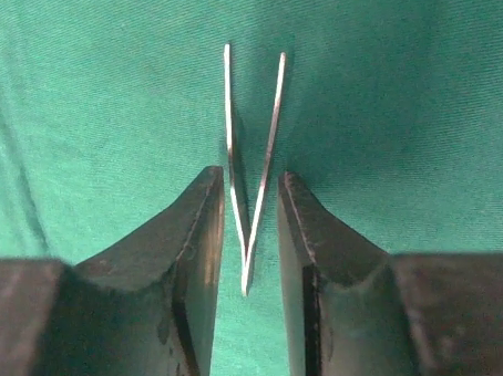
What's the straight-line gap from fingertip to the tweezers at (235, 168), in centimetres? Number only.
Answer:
0.6
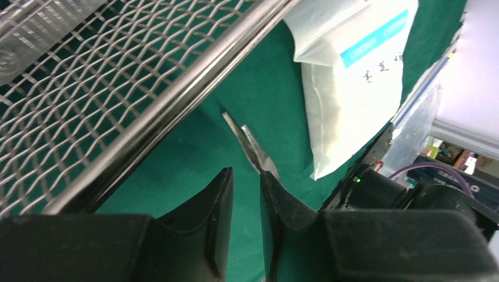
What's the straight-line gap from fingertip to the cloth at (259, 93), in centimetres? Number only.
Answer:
5.2
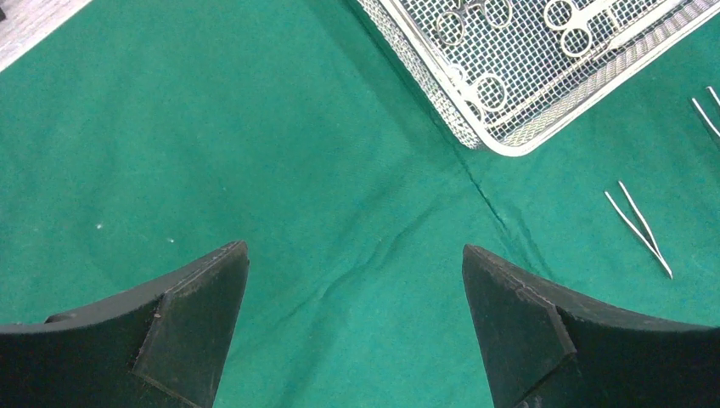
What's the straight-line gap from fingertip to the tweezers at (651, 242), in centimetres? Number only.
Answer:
32.1
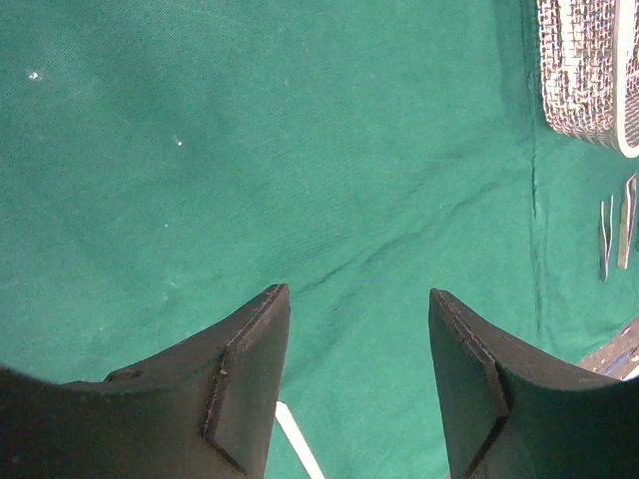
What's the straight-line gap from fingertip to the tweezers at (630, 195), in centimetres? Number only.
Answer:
40.6
